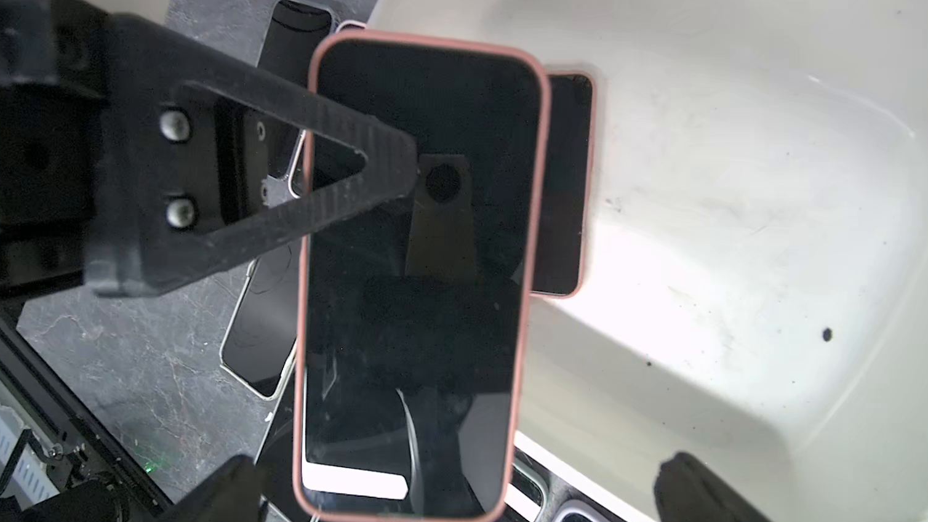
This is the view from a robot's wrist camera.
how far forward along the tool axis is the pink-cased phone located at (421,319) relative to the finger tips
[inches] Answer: about 2.4 in
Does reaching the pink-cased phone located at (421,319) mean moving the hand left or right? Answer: left
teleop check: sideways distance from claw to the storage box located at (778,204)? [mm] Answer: right 196 mm
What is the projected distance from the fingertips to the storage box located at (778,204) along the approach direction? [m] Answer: about 0.179 m
